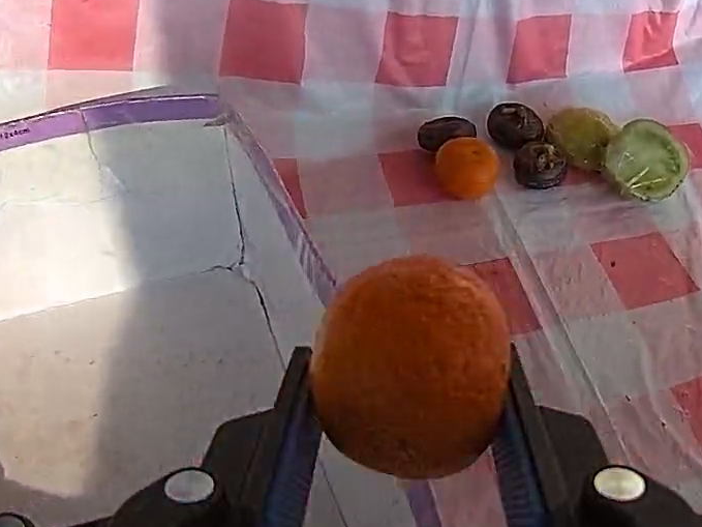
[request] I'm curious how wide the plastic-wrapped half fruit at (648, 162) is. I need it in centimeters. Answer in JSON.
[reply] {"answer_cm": 5.7}
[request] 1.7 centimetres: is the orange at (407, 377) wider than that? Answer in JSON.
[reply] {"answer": true}
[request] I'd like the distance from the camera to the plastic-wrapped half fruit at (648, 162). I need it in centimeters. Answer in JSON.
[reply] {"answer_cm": 41.4}
